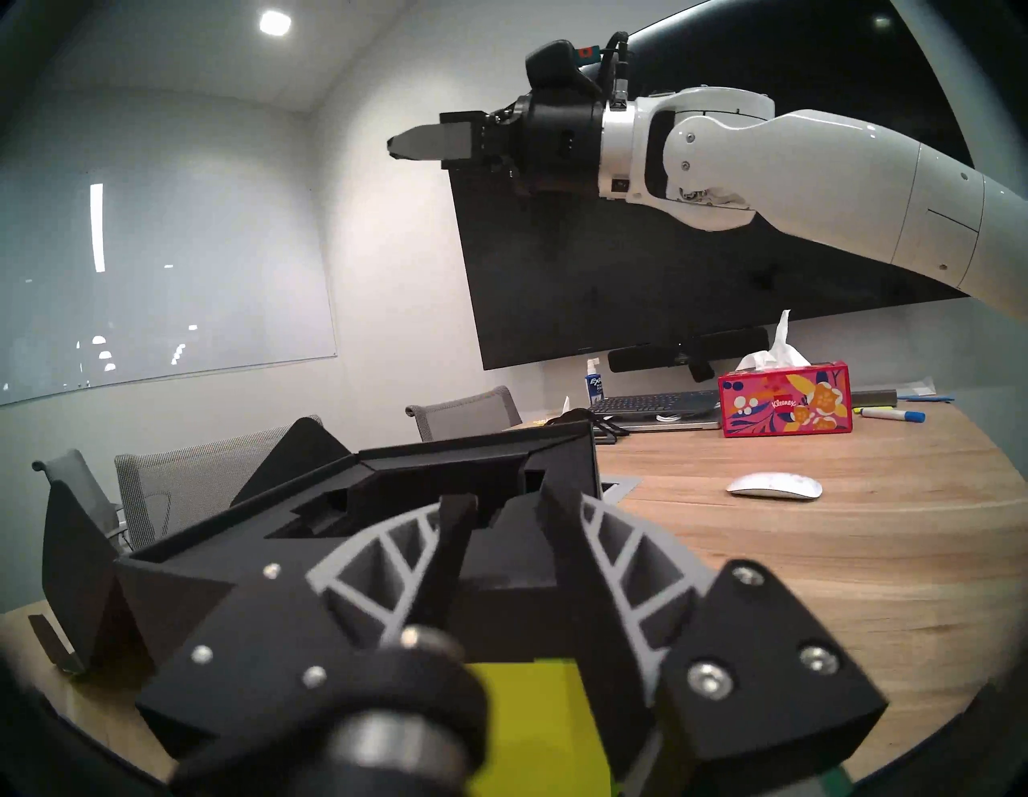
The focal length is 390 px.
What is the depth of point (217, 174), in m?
2.038
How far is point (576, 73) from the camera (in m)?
0.264
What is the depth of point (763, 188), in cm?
23.4
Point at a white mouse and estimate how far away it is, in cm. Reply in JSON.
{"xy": [769, 485], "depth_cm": 44.4}
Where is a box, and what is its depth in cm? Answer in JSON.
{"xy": [783, 399], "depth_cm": 67.0}
